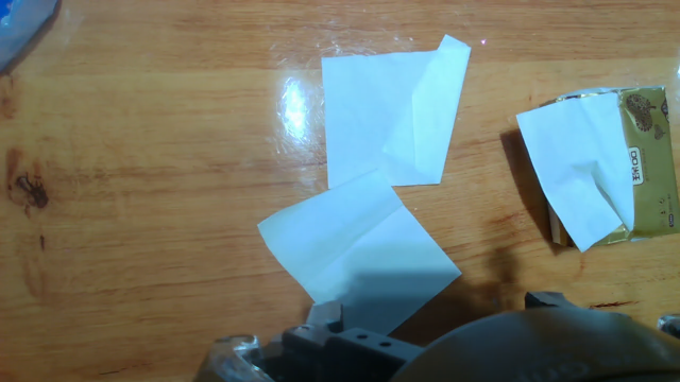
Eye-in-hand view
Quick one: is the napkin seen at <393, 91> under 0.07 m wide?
No
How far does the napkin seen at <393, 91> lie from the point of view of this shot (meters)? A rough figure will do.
0.42 m
